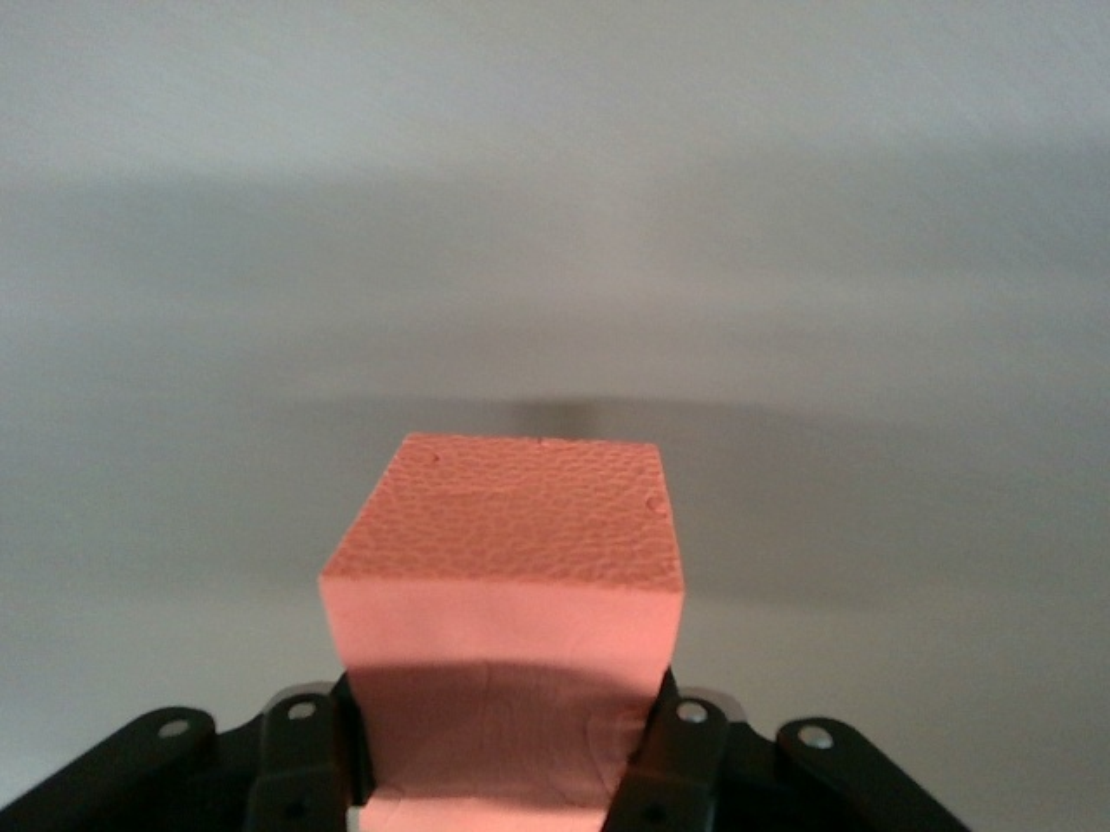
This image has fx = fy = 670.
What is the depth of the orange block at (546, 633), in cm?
11.0
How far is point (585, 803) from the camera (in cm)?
12.6
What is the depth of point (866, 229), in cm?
17.3
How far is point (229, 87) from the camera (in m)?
0.179
